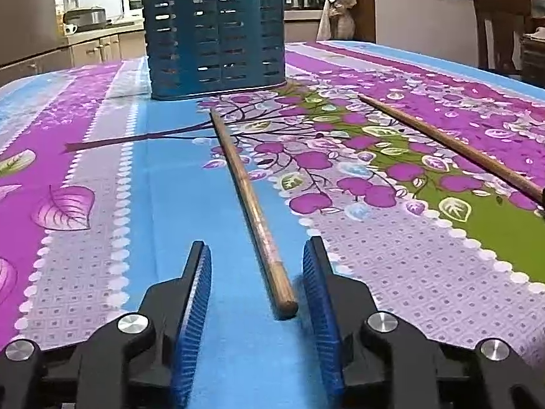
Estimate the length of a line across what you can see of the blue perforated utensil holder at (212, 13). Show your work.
Physical size ≈ 14.0 cm
Edge pixels: (144, 31), (282, 18)
Size in pixels = √((282 - 144)² + (31 - 18)²) = 139 px
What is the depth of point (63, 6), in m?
2.958
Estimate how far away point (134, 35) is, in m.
3.033
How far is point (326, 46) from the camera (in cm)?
75.8
